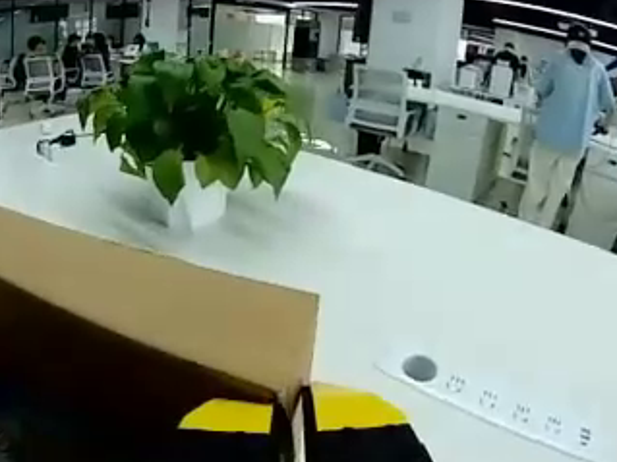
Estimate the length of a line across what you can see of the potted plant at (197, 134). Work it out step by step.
Physical size ~ 26.9 cm
Opposite edges: (137, 175), (278, 80)
Apparent size = sqrt((278 - 137)**2 + (175 - 80)**2) = 170 px
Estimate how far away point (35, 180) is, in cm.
84.4
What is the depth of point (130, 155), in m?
0.60
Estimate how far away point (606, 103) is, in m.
1.87
